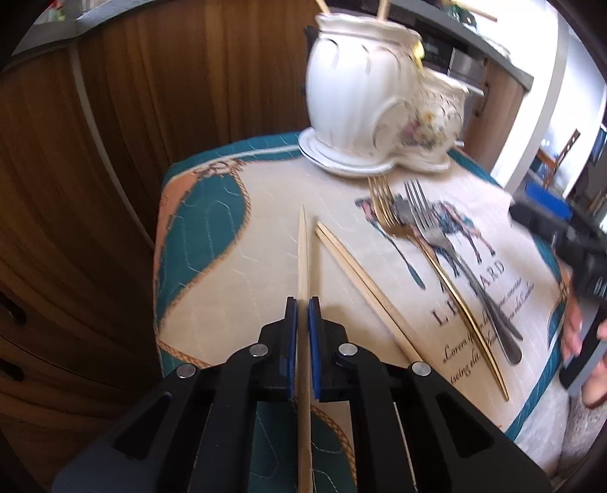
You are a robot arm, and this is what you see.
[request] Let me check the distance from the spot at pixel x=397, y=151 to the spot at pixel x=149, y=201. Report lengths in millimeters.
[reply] approx. 524 mm
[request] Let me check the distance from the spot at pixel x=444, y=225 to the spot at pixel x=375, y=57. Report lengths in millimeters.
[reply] approx. 156 mm
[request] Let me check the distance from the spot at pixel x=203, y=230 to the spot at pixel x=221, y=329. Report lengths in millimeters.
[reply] approx. 78 mm
